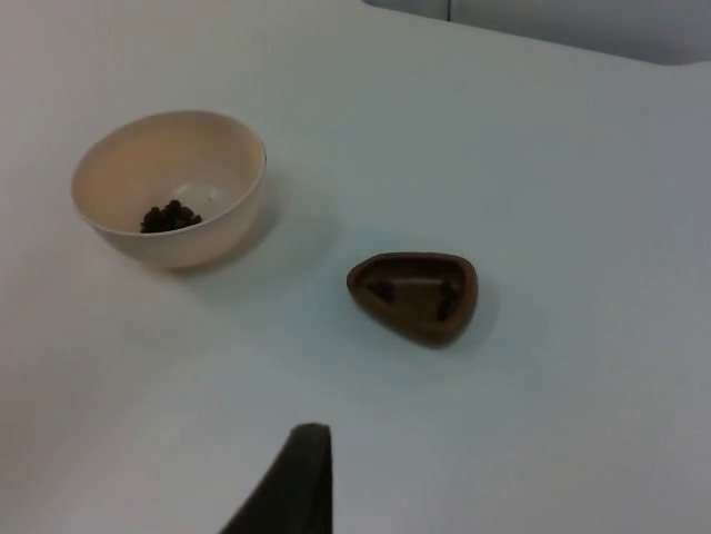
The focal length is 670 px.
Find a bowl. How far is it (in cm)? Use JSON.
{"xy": [198, 158], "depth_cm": 57.8}
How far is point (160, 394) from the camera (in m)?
0.47
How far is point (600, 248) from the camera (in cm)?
52.4
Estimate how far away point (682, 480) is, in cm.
40.0
